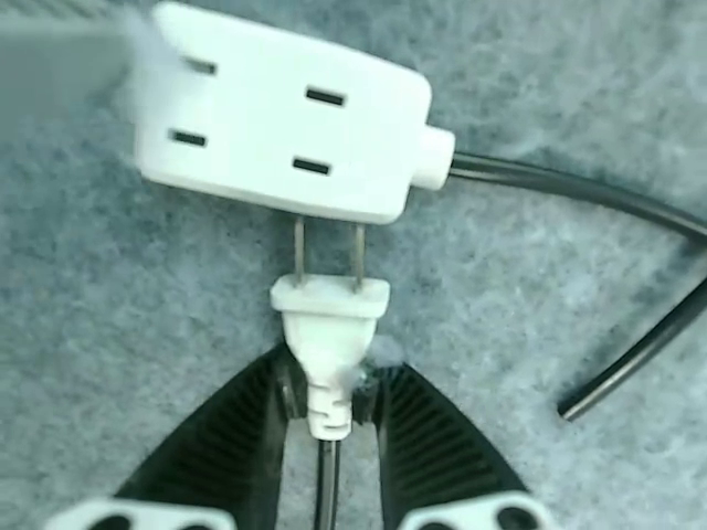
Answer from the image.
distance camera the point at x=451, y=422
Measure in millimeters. about 95 millimeters
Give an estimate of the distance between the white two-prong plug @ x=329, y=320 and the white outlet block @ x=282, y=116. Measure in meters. about 0.040 meters
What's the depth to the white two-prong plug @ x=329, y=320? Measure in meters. about 0.095 meters
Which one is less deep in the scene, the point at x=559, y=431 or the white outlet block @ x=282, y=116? the white outlet block @ x=282, y=116
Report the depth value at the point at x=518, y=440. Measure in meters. about 0.104 meters
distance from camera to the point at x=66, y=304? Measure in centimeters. about 9.5 centimeters
